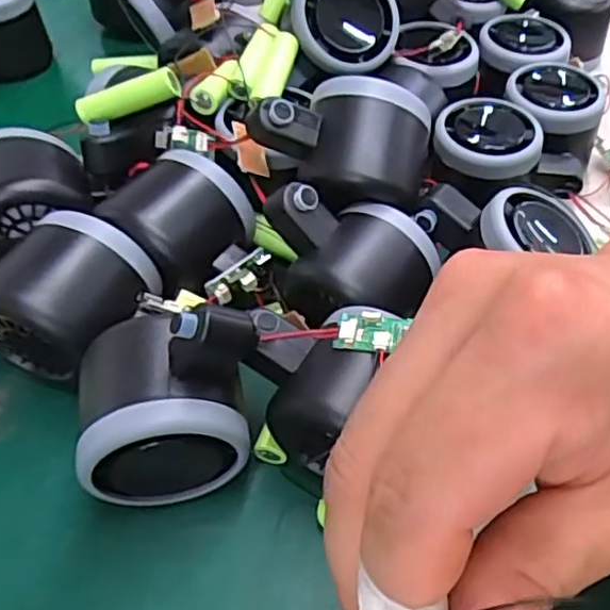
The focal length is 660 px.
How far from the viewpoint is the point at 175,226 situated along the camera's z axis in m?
0.312

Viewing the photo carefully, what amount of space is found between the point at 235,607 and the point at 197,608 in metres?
0.013

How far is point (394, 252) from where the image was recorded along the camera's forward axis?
288 mm

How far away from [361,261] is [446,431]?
184 mm

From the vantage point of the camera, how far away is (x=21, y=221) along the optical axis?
33.8 cm

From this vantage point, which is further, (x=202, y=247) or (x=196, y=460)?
(x=202, y=247)

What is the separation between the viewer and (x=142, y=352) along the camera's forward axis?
26.2cm

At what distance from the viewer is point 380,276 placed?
0.924 feet

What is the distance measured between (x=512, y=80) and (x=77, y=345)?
10.62 inches

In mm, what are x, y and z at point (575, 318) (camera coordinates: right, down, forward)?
(43, 2, 98)

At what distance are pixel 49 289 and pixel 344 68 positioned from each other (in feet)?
0.629

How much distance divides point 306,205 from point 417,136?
67 mm

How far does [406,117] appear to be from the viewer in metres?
0.300

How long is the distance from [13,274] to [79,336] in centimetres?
3.4

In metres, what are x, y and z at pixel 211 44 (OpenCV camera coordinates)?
(-0.048, -0.147, 0.392)

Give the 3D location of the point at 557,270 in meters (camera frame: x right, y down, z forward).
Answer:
(0.042, -0.006, 0.104)

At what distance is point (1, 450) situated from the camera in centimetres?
30.3

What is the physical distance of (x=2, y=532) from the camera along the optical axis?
0.281 metres

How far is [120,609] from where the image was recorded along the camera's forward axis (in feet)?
0.846
